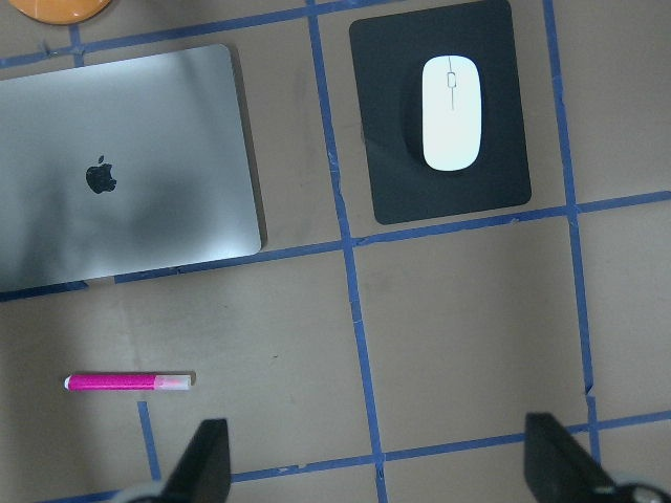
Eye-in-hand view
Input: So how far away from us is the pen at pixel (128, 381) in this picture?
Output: Estimated at 512 millimeters.
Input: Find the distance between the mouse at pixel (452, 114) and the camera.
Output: Somewhere near 473 millimeters.
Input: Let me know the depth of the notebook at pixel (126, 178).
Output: I'd estimate 494 millimeters.
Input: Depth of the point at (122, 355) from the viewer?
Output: Depth: 518 millimeters.
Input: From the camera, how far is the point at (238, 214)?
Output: Somewhere near 498 millimeters.
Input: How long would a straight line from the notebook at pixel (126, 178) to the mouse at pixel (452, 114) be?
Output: Somewhere around 332 millimeters.
